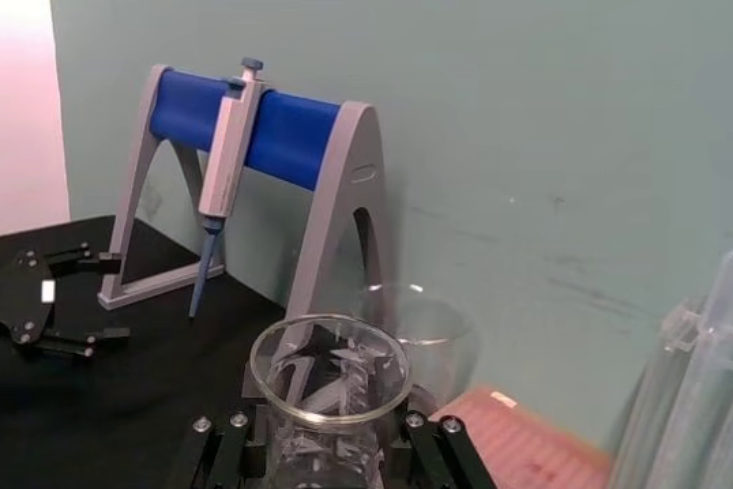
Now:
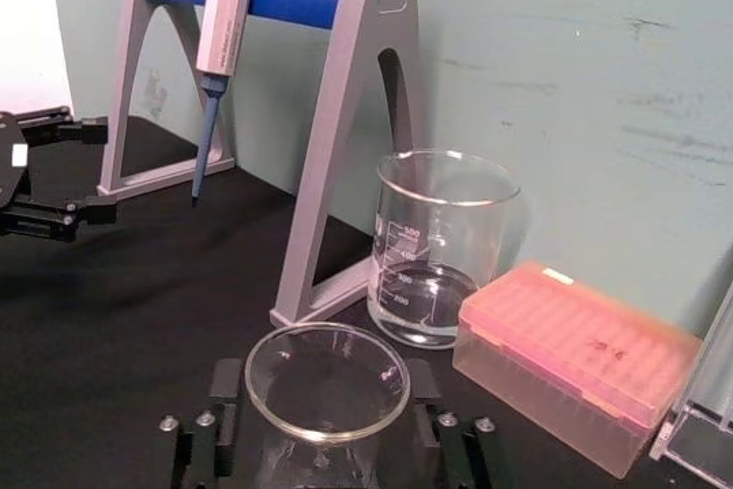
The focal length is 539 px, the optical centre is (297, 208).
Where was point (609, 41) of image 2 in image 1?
[536, 210]
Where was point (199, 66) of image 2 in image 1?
[201, 209]
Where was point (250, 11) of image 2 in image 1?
[246, 164]
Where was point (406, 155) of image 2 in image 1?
[376, 288]
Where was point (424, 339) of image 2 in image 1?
hidden
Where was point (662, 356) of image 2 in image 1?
[587, 477]
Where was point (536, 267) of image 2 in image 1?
[485, 390]
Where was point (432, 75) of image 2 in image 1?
[398, 217]
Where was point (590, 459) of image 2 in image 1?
out of view
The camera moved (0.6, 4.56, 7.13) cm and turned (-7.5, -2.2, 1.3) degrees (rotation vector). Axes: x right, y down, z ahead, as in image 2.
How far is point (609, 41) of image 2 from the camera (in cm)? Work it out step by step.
In image 1: (536, 210)
Lens distortion: small
Without the rotation = (536, 210) rotated by (7.5, 2.2, -1.3) degrees = (563, 133)
Shift in y = 133 - 41 = 92 px
Pixels from centre = 133 - 208 = -75 px
Depth = (focal length * move down - pixels from centre * move ahead) / shift = (539 * 4.56 - (-75) * 7.13) / 92 = (2457.84 - (-534.75)) / 92 = 2992.59 / 92 = 32.5 cm
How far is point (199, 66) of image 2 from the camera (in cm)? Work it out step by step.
In image 1: (201, 209)
Lens distortion: small
Without the rotation = (201, 209) rotated by (7.5, 2.2, -1.3) degrees = (221, 140)
Shift in y = 140 - 66 = 74 px
Pixels from centre = 140 - 208 = -68 px
Depth = (focal length * move down - pixels from centre * move ahead) / shift = (539 * 4.56 - (-68) * 7.13) / 74 = (2457.84 - (-484.84)) / 74 = 2942.68 / 74 = 39.8 cm
